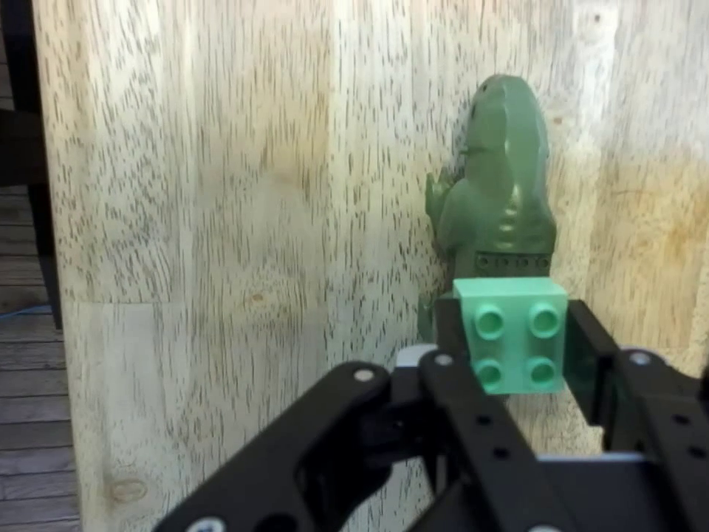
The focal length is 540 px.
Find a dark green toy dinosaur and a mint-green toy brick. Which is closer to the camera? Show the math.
Dark green toy dinosaur: at (487, 207), depth ≈ 19.6 cm
Mint-green toy brick: at (514, 307), depth ≈ 16.0 cm
Compare the depths: 16.0 < 19.6
Closer: mint-green toy brick
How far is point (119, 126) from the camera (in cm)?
21.1
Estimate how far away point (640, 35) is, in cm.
24.8
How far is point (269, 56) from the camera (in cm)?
21.6
